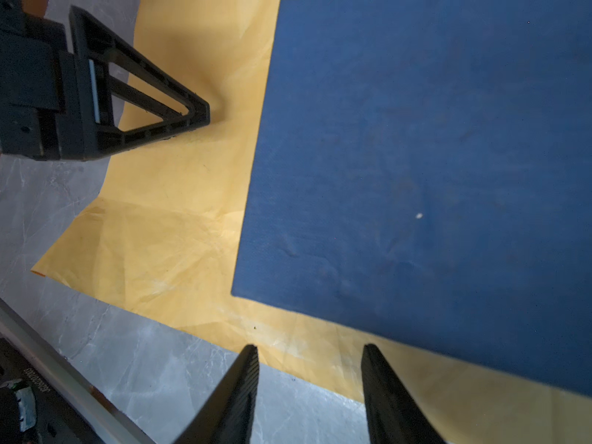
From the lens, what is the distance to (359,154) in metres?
0.090

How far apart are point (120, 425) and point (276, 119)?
268mm

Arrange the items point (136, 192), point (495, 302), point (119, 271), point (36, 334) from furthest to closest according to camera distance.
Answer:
point (36, 334) → point (136, 192) → point (119, 271) → point (495, 302)

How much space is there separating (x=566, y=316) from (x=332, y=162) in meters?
0.077

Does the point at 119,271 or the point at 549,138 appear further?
the point at 119,271

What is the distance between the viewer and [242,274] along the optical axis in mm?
98

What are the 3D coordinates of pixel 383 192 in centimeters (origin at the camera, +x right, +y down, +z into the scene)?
(3.0, -0.9, 8.4)

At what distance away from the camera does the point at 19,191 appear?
13.63 inches

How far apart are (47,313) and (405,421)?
14.57 inches

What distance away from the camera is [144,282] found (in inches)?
7.66

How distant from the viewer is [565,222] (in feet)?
0.206

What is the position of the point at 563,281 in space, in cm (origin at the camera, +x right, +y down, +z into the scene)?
(6.9, 1.4, 6.1)

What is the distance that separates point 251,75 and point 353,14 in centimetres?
12.4

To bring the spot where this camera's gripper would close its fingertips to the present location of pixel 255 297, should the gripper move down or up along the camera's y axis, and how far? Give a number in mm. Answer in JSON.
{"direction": "up", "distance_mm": 22}

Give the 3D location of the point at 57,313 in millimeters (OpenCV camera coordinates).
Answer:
(-249, 89, 276)

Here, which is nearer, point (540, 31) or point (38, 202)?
point (540, 31)

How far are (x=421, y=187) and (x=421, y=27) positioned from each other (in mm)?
56

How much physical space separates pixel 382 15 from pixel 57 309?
1.225 ft

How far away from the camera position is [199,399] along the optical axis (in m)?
0.190

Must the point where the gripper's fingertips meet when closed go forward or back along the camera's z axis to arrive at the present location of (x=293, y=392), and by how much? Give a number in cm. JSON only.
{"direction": "forward", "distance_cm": 6.5}

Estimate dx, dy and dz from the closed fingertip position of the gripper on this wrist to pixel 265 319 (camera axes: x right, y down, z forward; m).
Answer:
(-0.025, 0.010, 0.067)

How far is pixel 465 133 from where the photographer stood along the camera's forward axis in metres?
0.077

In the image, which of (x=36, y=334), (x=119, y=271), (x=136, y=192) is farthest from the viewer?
(x=36, y=334)

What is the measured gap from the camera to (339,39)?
0.326ft

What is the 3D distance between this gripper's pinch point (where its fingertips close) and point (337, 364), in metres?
0.052

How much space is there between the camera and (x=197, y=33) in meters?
0.236
